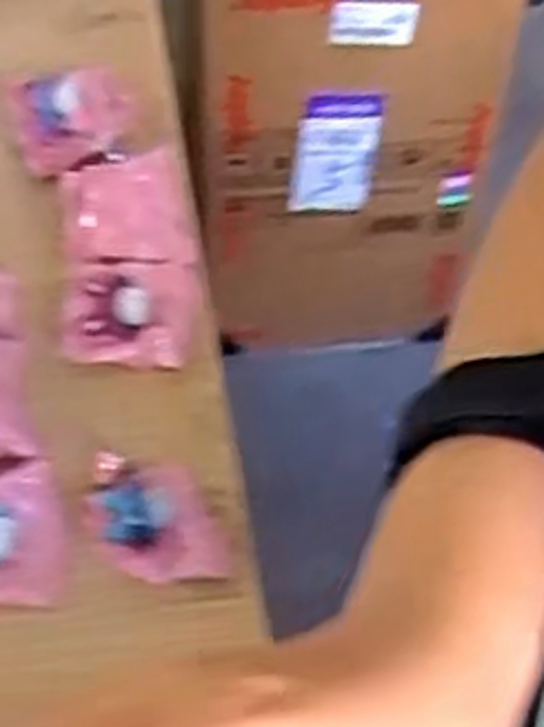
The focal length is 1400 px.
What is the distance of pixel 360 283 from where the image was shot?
1583 millimetres

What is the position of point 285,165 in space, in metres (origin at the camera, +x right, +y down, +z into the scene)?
(0.013, -0.200, 1.435)

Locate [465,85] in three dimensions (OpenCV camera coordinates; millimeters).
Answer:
(188, -270, 1391)

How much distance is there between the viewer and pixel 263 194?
1.461m

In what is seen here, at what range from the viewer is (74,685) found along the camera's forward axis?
668 mm

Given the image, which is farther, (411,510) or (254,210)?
(254,210)

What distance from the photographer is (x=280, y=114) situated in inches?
54.37

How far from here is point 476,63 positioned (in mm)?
1369

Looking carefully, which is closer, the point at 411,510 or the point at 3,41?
the point at 411,510

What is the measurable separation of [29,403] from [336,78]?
2.336 ft

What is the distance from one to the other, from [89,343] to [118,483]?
3.70 inches

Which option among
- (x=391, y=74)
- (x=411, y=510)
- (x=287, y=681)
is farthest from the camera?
(x=391, y=74)

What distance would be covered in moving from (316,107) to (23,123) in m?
0.553

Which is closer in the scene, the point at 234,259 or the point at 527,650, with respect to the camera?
the point at 527,650

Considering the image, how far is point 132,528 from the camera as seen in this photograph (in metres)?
0.690

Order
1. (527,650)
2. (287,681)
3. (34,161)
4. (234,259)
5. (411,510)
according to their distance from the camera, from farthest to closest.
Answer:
(234,259) → (34,161) → (411,510) → (527,650) → (287,681)

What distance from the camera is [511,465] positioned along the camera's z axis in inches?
13.73

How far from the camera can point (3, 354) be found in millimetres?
749

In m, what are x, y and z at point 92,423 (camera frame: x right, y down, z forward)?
(-0.096, 0.032, 0.747)

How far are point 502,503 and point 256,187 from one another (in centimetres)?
113.7

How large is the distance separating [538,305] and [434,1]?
0.973 metres

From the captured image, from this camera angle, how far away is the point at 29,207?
858mm

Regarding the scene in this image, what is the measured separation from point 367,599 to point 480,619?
0.027 meters
